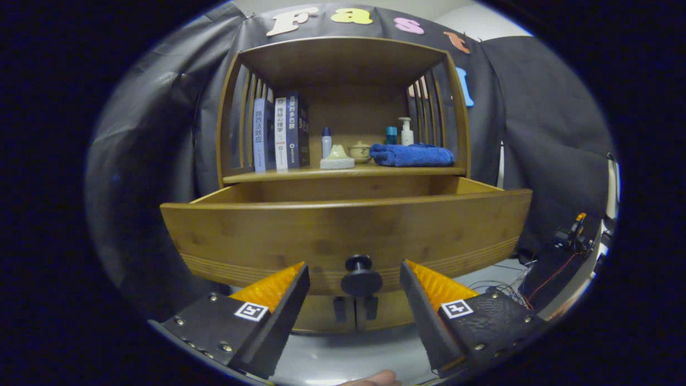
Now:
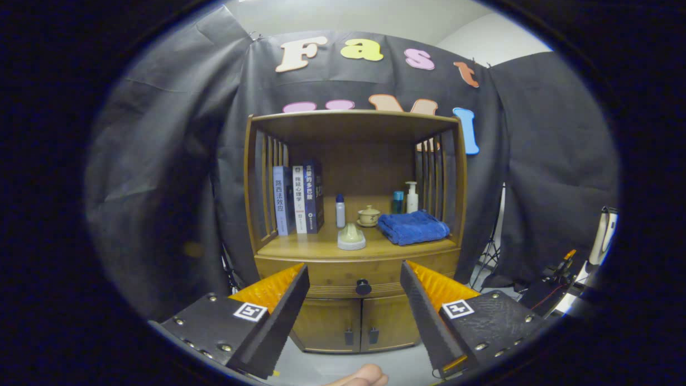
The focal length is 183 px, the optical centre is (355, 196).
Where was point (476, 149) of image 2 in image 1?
[471, 102]
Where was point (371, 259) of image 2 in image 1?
[362, 175]
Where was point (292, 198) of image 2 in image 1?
[273, 131]
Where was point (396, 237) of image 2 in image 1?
[391, 157]
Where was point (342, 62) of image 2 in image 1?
[332, 25]
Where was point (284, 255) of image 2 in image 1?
[258, 177]
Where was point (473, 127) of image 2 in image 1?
[466, 83]
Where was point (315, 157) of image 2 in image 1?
[301, 99]
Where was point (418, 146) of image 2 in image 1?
[410, 88]
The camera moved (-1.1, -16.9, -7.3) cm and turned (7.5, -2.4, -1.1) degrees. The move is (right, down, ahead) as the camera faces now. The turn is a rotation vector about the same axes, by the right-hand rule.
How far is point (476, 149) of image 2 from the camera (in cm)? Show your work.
Same point in image 1: (471, 102)
Lens distortion: too large to triangulate
Estimated depth ~ 81.7 cm
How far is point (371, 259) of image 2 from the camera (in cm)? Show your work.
Same point in image 1: (362, 175)
Lens distortion: too large to triangulate
Estimated depth ~ 40.5 cm
